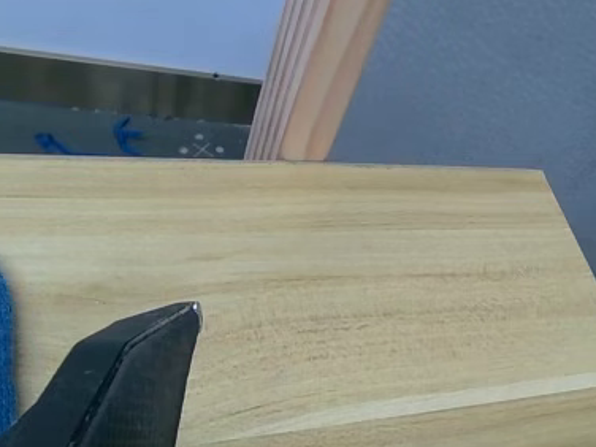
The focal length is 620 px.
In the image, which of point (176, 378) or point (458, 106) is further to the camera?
point (458, 106)

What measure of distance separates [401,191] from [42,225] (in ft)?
0.41

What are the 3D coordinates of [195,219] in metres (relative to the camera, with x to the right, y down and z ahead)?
(-0.034, -0.001, 0.216)

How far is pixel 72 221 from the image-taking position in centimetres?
20.5

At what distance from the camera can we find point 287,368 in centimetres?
18.4

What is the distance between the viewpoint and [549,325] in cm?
20.3

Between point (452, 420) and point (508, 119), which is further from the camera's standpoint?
point (508, 119)

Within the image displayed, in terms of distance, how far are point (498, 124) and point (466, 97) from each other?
0.05 m

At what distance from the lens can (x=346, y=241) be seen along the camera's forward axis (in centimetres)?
21.8

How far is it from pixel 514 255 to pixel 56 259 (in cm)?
15.4

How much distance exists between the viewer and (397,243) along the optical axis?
219 millimetres

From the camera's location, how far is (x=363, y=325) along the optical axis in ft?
0.64

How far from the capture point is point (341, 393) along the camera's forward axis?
18.0 centimetres

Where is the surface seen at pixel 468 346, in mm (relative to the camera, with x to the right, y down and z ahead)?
(55, 40, 194)

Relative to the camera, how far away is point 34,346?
0.562 ft

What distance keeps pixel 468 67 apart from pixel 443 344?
29.6 cm

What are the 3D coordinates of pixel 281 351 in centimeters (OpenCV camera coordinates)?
(-0.5, 3.9, 18.7)

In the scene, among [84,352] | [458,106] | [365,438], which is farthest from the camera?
[458,106]

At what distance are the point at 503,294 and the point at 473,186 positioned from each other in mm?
56

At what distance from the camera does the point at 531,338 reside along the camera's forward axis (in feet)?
0.65

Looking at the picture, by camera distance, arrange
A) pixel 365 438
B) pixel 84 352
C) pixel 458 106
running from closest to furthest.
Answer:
pixel 84 352
pixel 365 438
pixel 458 106

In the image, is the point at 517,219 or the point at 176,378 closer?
the point at 176,378

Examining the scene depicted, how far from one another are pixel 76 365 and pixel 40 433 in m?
0.01
